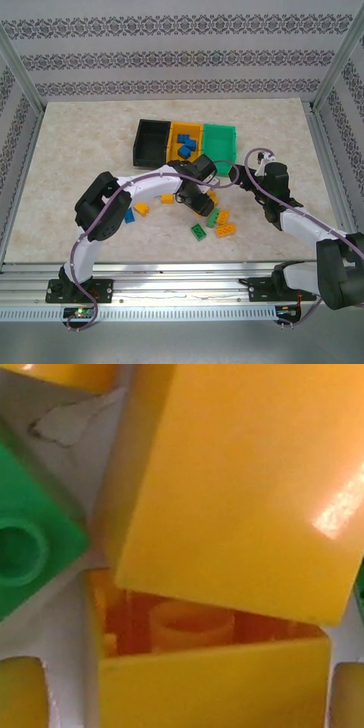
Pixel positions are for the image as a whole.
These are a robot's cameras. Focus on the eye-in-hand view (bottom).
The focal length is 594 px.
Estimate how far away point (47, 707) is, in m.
0.095
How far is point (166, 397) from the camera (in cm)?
7.0
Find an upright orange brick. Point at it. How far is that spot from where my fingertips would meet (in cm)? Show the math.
Where the fingertips would meet: pixel (189, 690), depth ≈ 9.4 cm
Upright orange brick: pixel (211, 725), depth ≈ 8.2 cm
Ahead = object depth − fingertip depth = 8.2 − 9.4 = -1.2 cm
Right of the fingertips ≈ 0.3 cm
Down from the fingertips ≈ 0.1 cm
Straight-line distance = √(ahead² + right² + down²) = √((-1.2)² + 0.3² + 0.1²) = 1.2 cm
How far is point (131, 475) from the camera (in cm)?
7.8
